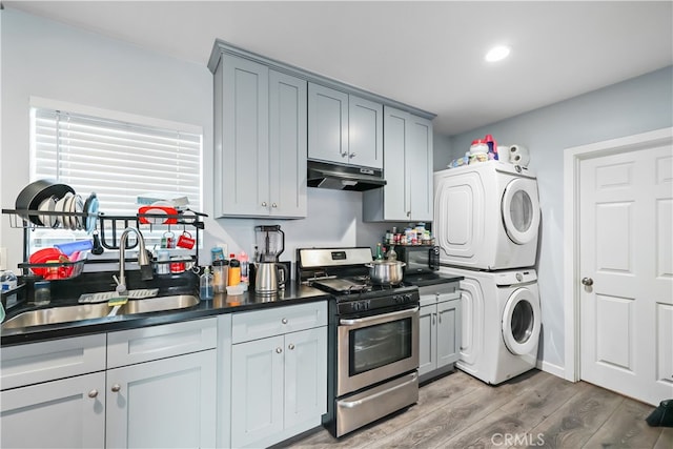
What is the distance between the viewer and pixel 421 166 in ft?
9.44

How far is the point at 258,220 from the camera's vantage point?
2307 mm

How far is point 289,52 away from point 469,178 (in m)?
1.92

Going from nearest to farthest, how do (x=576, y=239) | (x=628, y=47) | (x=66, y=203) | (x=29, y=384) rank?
(x=29, y=384)
(x=66, y=203)
(x=628, y=47)
(x=576, y=239)

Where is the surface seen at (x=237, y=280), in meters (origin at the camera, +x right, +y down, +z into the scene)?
(-0.67, 0.37, 1.87)

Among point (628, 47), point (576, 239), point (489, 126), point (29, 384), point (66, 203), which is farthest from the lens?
point (489, 126)

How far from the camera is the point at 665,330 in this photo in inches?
83.1

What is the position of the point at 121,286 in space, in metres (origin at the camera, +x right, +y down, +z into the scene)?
(-1.30, 0.38, 1.68)

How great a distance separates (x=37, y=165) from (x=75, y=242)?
1.64 feet

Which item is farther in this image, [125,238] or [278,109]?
[278,109]

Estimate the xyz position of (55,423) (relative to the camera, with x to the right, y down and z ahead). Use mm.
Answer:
(-1168, 825, 1152)

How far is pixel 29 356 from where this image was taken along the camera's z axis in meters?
1.11

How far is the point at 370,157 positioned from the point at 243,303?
1661 mm

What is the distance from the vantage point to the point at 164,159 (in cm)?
200

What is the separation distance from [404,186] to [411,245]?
60 cm

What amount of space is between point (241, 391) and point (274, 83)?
2.04 meters

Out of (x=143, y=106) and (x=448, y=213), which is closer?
(x=143, y=106)

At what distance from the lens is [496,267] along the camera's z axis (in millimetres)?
2498

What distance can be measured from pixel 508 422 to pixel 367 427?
102cm

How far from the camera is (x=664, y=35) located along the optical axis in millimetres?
1736

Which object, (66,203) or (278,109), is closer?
(66,203)

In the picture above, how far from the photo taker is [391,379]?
206 cm

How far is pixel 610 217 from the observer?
2.39 m
